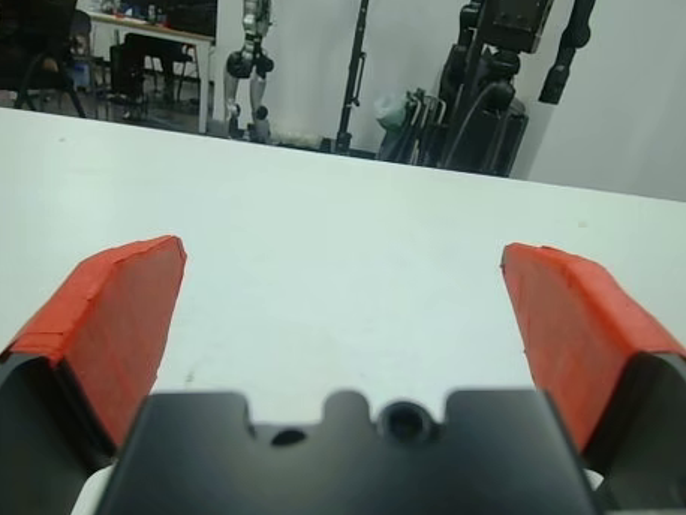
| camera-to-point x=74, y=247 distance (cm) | 29.3 |
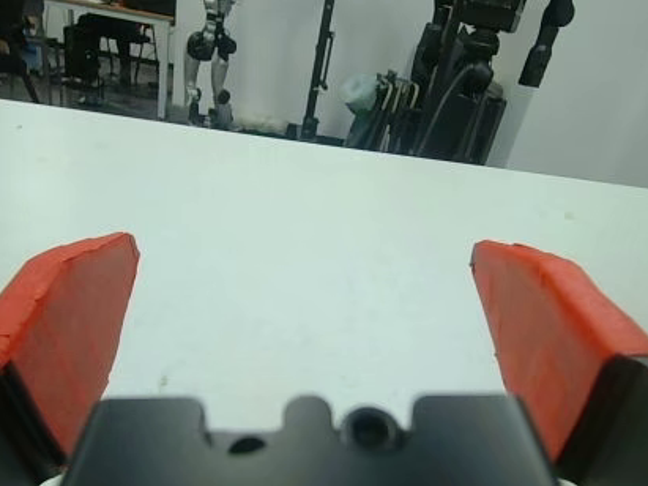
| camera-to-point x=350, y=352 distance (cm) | 25.4 |
